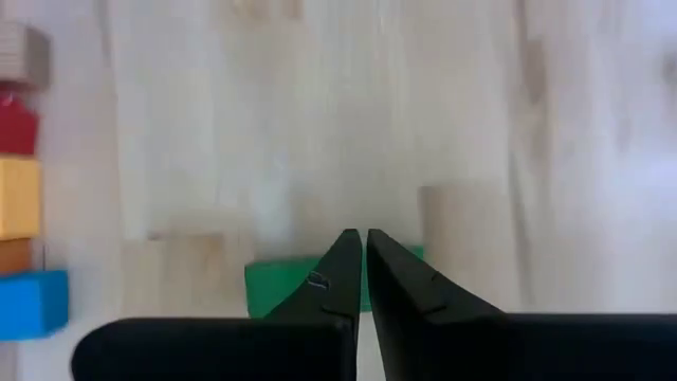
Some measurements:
Q: What distance lies between the small flat green block at pixel 277,286 and the tips of the gripper? Tell me briefly.
A: Measured from the fingertips, the small flat green block at pixel 277,286 is 5.3 cm away.
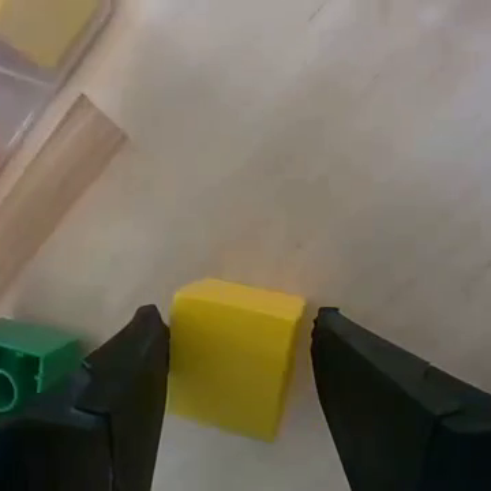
Q: What distance lies between the yellow block at pixel 231,358 and the tips of the gripper? Tell me briefly.
A: Measured from the fingertips, the yellow block at pixel 231,358 is 0.8 cm away.
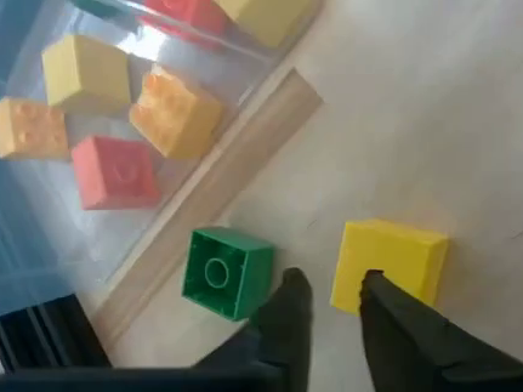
Q: What distance lies between the green cube at pixel 227,274 and the tips of the gripper? Tell me briefly.
A: Measured from the fingertips, the green cube at pixel 227,274 is 6.9 cm away.
